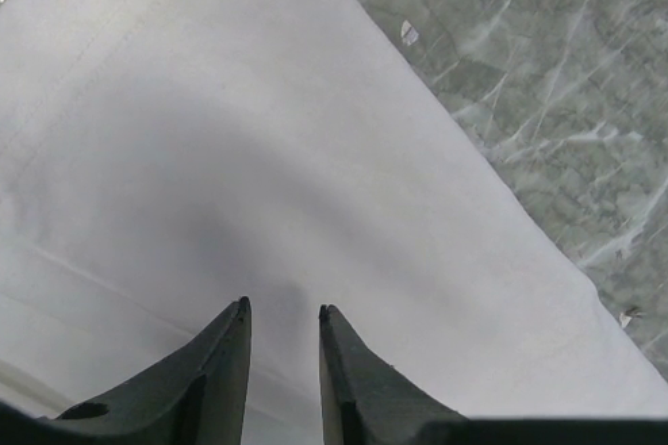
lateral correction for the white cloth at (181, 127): left
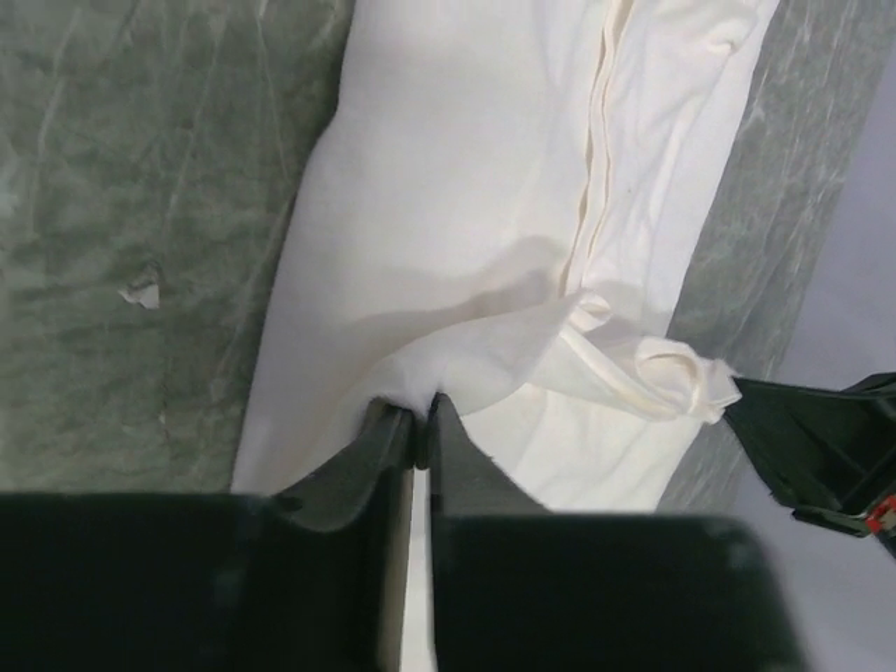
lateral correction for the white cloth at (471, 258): right
